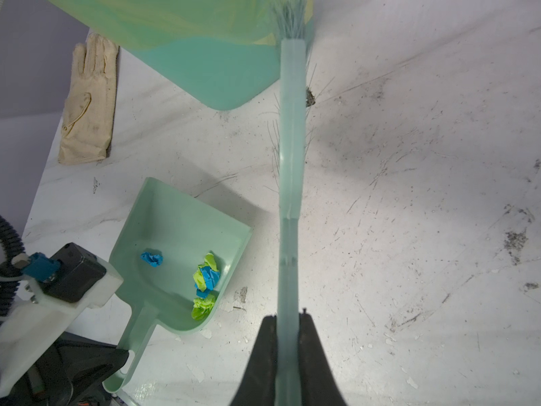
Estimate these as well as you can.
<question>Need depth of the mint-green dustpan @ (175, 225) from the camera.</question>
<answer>around 296 millimeters</answer>
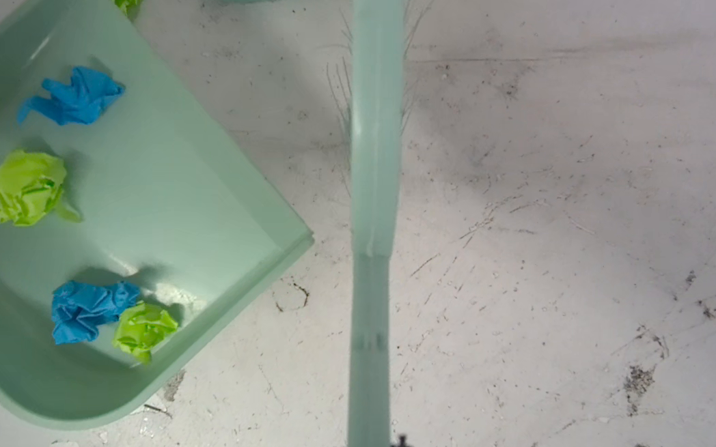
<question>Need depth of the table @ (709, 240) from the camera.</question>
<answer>around 285 millimeters</answer>
